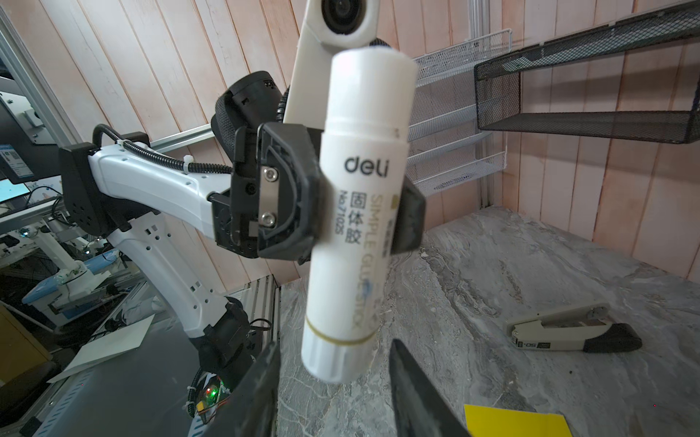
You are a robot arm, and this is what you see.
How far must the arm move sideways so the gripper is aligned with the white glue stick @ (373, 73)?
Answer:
Right: 11 mm.
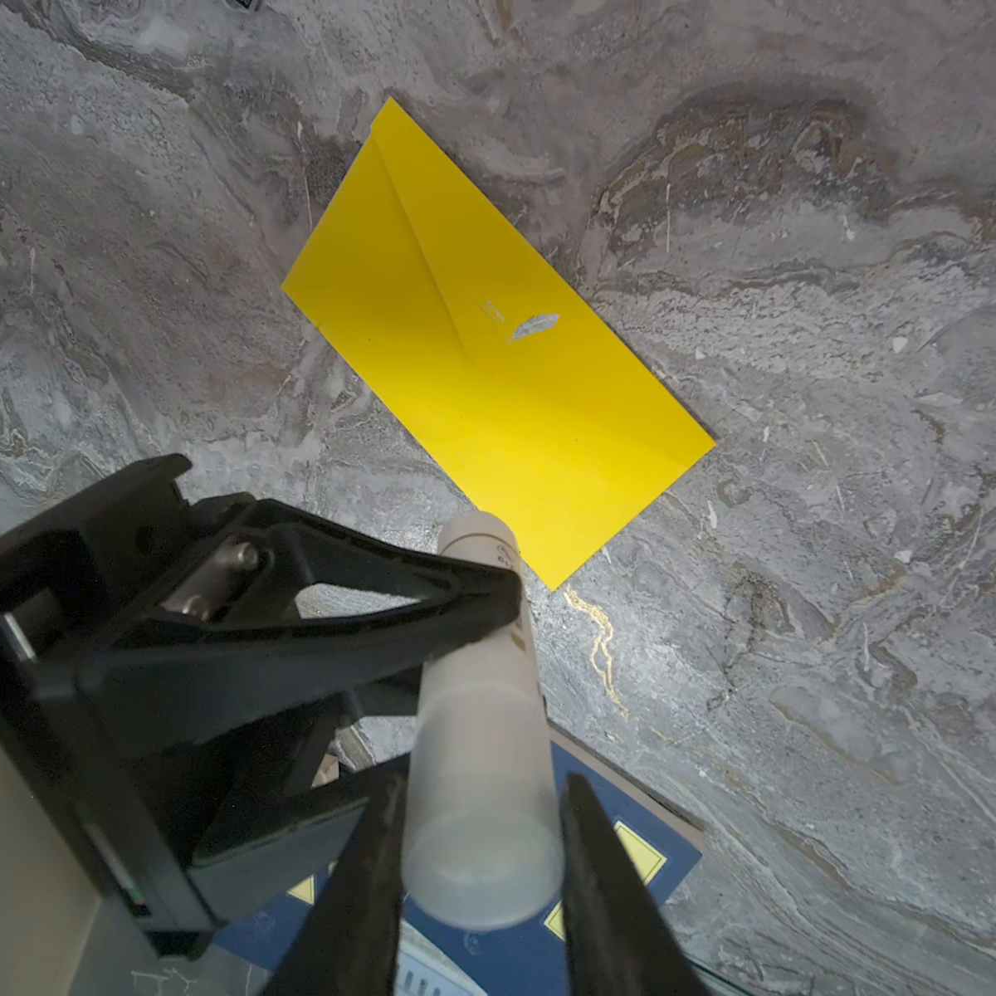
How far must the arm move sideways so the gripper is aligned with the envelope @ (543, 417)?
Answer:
Right: 36 mm.
